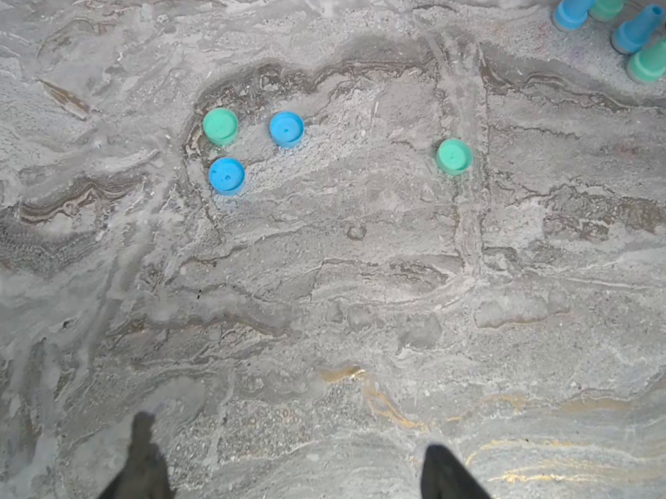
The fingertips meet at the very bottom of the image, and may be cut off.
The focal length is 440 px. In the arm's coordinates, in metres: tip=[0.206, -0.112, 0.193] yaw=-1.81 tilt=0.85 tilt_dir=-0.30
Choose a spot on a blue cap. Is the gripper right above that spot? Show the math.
Blue cap: at (224, 171)
Where the gripper would land: (275, 434)
Error right in the picture: about -0.039 m
Error up in the picture: about 0.165 m
Picture right, in the arm's axes = (cos(yaw), sin(yaw)) = (cos(-1.81), sin(-1.81)) = (-0.237, -0.972)
Picture up, in the arm's axes = (-sin(yaw), cos(yaw)) = (0.972, -0.237)
Move = error right * picture right + error up * picture up = -0.039 * (-0.237, -0.972) + 0.165 * (0.972, -0.237) = (0.170, -0.001) m
Goal = tip + move = (0.206, -0.112) + (0.170, -0.001) = (0.376, -0.113) m
Length of the move = sqrt(0.170^2 + (-0.001)^2) = 0.170 m
Lined up (within 0.02 m)? 0.170 >= 0.02, so no
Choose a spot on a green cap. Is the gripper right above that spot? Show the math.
Green cap: at (220, 125)
Where the gripper would land: (275, 434)
Error right in the picture: about -0.044 m
Error up in the picture: about 0.201 m
Picture right, in the arm's axes = (cos(yaw), sin(yaw)) = (cos(-1.81), sin(-1.81)) = (-0.237, -0.972)
Picture up, in the arm's axes = (-sin(yaw), cos(yaw)) = (0.972, -0.237)
Move = error right * picture right + error up * picture up = -0.044 * (-0.237, -0.972) + 0.201 * (0.972, -0.237) = (0.206, -0.005) m
Goal = tip + move = (0.206, -0.112) + (0.206, -0.005) = (0.412, -0.117) m
Length of the move = sqrt(0.206^2 + (-0.005)^2) = 0.206 m
Lined up (within 0.02 m)? 0.206 >= 0.02, so no
